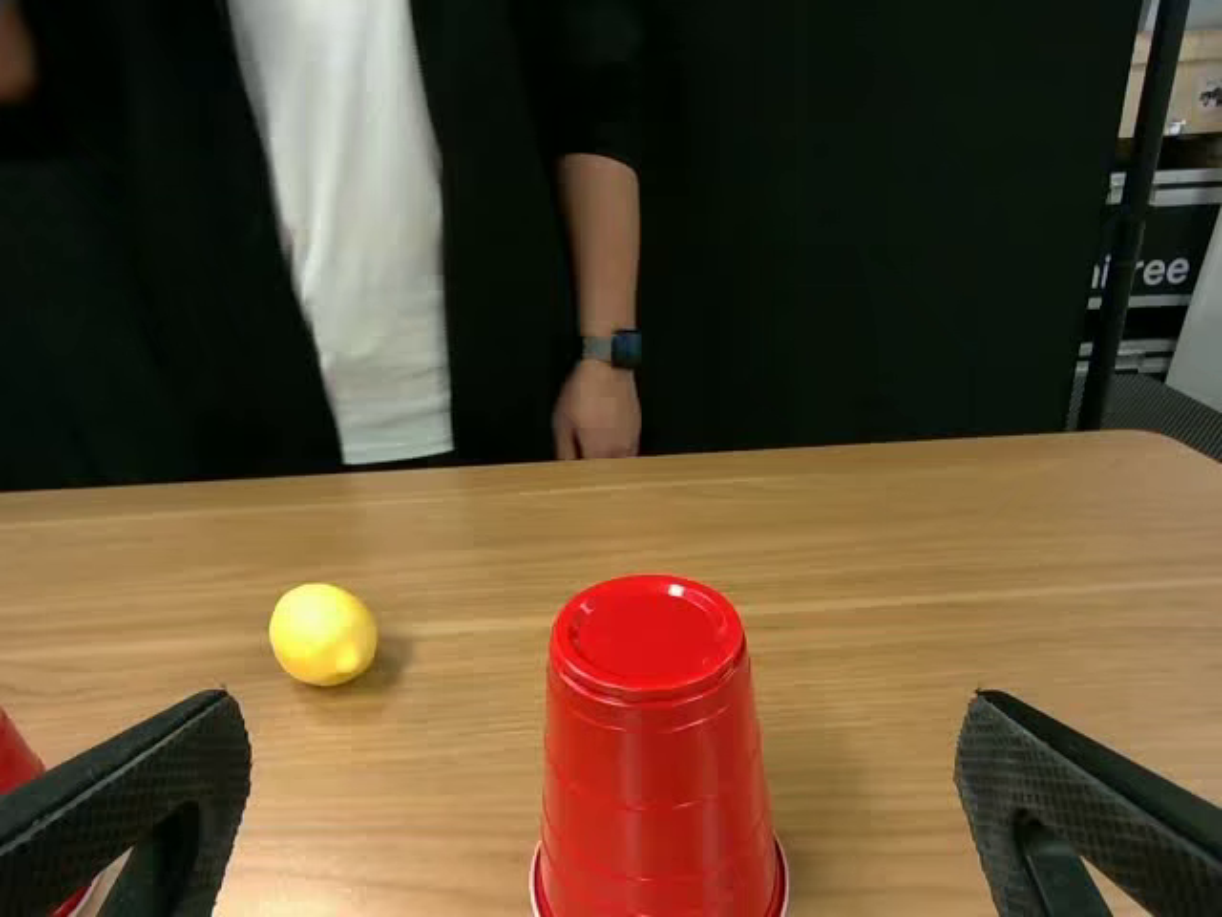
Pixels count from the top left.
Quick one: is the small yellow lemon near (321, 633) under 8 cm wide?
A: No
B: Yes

B: Yes

